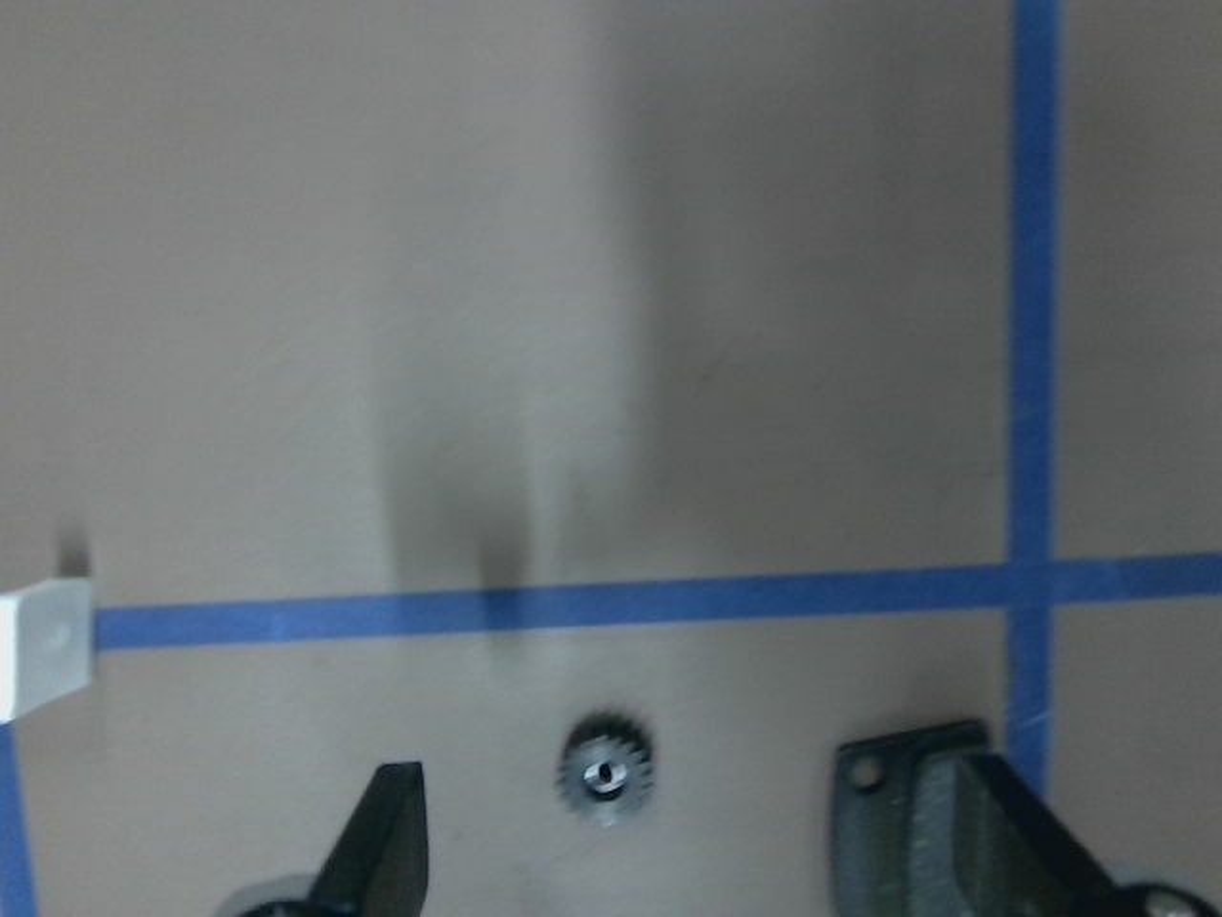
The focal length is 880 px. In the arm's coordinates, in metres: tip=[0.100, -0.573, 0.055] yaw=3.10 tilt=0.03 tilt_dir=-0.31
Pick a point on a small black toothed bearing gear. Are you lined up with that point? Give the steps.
Small black toothed bearing gear: pixel (608, 749)
Spot straight below the gripper: (675, 687)
Error right in the image ≈ -0.016 m
Error up in the image ≈ -0.016 m
Image right, in the arm's axes = (cos(yaw), sin(yaw)) = (cos(3.10), sin(3.10)) = (-0.999, 0.042)
Image up, in the arm's axes = (-sin(yaw), cos(yaw)) = (-0.042, -0.999)
Move = error right · image right + error up · image up = -0.016 · (-0.999, 0.042) + (-0.016) · (-0.042, -0.999) = (0.017, 0.015) m
Target = tip + move = (0.100, -0.573) + (0.017, 0.015) = (0.117, -0.558) m
Distance to move = √(0.017² + 0.015²) = 0.023 m
Lined up (within 0.02 m)? 0.023 ≥ 0.02, so no
